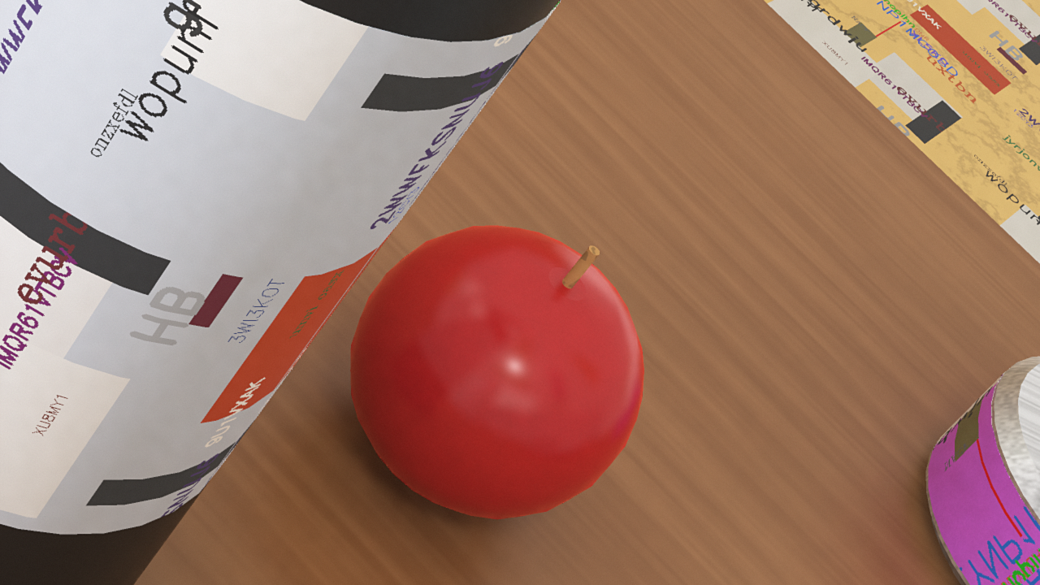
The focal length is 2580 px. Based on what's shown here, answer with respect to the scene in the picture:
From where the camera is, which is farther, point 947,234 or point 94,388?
point 947,234

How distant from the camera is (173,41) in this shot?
0.350m

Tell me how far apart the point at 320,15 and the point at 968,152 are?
2.157 metres

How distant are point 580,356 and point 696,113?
0.203m

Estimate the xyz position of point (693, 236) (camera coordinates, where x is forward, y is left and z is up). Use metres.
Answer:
(0.652, -0.044, 0.014)

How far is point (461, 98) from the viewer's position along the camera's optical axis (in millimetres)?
373

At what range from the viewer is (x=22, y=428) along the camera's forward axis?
1.303 ft

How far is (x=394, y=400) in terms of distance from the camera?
50.4cm

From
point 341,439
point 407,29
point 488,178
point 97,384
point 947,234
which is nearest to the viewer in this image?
point 407,29

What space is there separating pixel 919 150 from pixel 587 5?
0.113 m

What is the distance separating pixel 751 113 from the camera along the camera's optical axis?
2.325 feet

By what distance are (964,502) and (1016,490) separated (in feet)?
0.056

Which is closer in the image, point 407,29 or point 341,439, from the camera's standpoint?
point 407,29

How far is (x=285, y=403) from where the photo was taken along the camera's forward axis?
0.529m

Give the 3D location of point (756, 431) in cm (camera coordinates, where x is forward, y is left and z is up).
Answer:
(61.0, -5.6, -3.3)

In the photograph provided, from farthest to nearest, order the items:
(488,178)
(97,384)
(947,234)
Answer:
(947,234) → (488,178) → (97,384)

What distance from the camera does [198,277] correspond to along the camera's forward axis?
1.241 ft

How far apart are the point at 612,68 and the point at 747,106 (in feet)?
0.150

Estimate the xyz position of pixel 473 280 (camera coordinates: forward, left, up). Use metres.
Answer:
(0.504, 0.009, 0.002)

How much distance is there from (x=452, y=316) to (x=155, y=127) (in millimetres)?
149

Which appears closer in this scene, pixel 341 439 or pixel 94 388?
pixel 94 388

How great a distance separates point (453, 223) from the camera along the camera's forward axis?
0.602 metres

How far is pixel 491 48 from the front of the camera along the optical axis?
0.365 m
